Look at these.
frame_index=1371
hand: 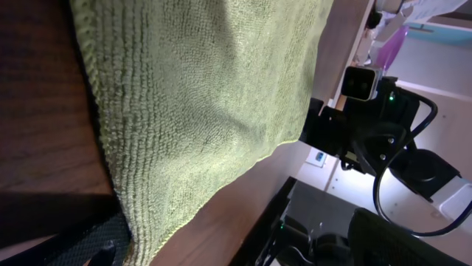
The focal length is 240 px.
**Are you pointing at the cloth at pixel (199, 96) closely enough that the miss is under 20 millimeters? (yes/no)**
No

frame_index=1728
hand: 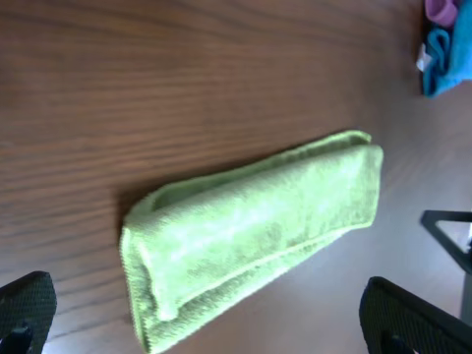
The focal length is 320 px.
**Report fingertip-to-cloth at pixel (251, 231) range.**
171 millimeters

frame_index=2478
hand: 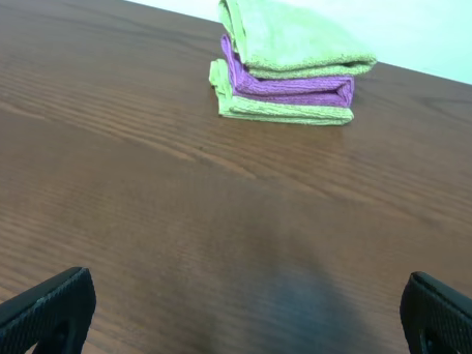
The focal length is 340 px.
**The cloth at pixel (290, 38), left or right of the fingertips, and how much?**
49 millimeters right

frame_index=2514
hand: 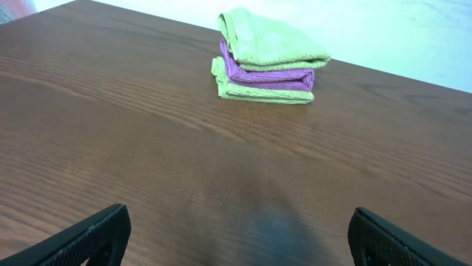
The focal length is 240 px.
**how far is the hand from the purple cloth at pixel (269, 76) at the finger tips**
301 millimeters

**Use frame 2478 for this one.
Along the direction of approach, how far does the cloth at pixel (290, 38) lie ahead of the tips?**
321 millimeters

